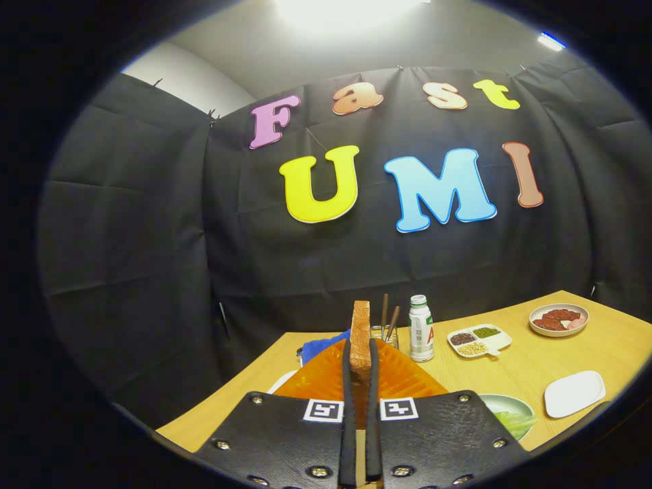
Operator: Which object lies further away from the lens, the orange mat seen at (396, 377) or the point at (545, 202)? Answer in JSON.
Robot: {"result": "point at (545, 202)"}
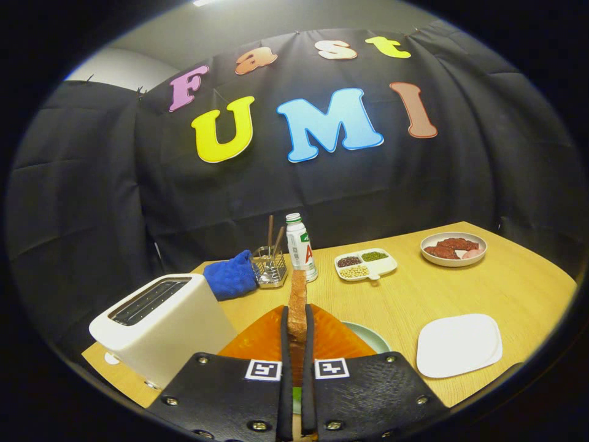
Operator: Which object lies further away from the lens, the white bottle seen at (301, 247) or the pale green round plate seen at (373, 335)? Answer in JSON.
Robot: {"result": "white bottle"}
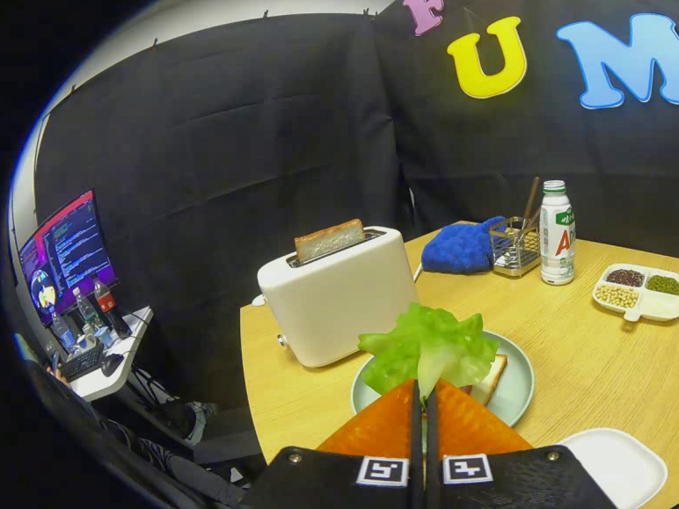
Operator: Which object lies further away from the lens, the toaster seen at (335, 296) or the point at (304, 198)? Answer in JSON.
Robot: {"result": "point at (304, 198)"}
